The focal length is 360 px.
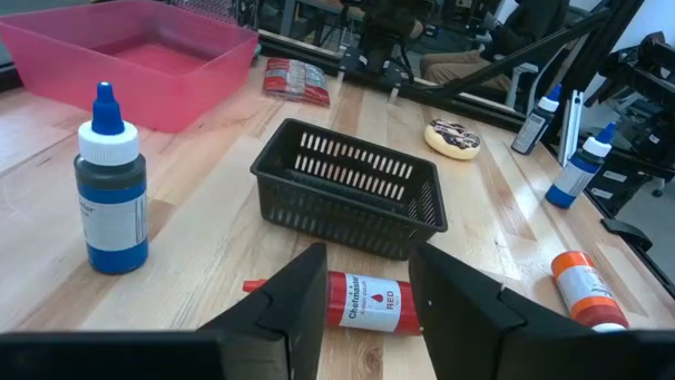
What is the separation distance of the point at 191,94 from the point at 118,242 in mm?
209

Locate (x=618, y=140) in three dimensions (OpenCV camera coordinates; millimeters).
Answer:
(616, -107, 778)

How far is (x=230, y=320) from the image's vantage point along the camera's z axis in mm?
60

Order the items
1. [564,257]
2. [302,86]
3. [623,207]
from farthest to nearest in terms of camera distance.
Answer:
[623,207] > [302,86] > [564,257]

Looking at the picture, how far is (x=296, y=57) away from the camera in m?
0.706

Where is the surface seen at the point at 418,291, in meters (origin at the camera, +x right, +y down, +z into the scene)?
(0.022, 0.027, 0.096)

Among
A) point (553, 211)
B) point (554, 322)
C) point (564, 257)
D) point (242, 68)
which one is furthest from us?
point (242, 68)

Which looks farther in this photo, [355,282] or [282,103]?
[282,103]

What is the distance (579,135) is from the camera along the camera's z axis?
71.0cm

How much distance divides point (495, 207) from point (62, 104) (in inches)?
19.50

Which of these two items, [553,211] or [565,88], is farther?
[565,88]

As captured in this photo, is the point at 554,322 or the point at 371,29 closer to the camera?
the point at 554,322

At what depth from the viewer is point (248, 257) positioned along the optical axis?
0.273 m

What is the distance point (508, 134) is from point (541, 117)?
105 millimetres

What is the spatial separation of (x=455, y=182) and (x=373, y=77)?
0.315 meters

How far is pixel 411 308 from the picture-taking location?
0.234 meters

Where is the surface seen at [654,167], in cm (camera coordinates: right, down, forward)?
(64.3, -4.5, 72.0)

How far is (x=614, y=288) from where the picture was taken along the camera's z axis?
1.201 ft

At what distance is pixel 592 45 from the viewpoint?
2.060 ft

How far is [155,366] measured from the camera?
0.035 metres

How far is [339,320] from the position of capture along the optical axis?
22.6cm

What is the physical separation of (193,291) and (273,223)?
92 millimetres

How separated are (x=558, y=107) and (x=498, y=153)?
214 millimetres
